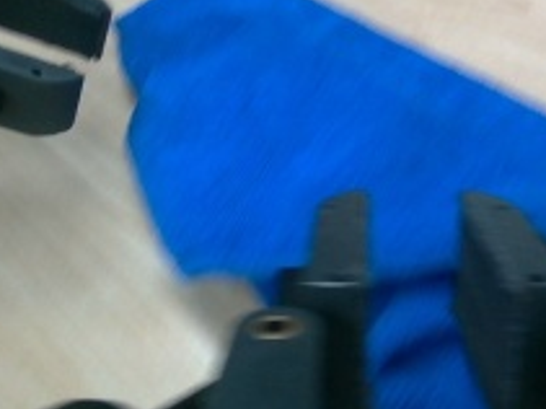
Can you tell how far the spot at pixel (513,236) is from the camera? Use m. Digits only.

0.078

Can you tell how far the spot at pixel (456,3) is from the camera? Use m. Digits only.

0.255

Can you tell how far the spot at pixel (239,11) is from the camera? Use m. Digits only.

0.275

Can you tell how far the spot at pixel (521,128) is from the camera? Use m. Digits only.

0.201

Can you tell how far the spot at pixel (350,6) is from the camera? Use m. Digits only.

0.272

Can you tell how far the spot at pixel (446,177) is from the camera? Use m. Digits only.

0.196

